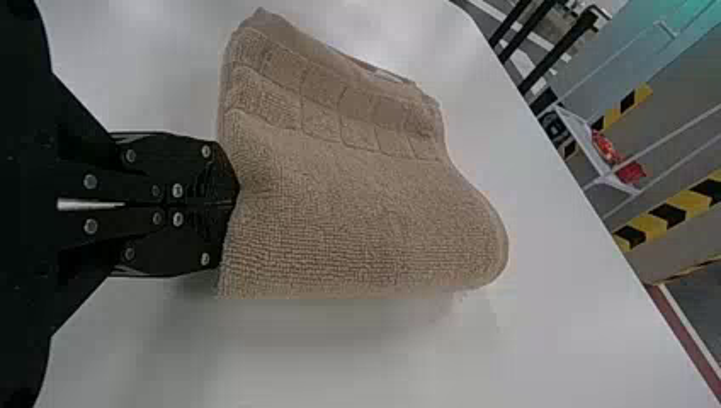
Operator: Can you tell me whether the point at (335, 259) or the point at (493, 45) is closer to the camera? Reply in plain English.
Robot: The nearer one is the point at (335, 259).
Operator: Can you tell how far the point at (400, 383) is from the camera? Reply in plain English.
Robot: It's roughly 20.6 centimeters from the lens.
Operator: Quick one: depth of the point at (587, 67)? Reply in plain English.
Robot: About 225.3 centimeters.
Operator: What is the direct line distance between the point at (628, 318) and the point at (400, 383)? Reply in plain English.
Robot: Around 27.9 centimeters.
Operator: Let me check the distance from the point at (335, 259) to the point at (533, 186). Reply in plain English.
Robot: About 32.5 centimeters, straight-line.
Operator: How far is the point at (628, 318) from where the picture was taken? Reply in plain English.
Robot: Maybe 35.5 centimeters.
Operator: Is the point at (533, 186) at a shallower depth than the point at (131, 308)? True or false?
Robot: false
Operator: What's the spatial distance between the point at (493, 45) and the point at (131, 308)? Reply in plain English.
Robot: approx 221.5 centimeters
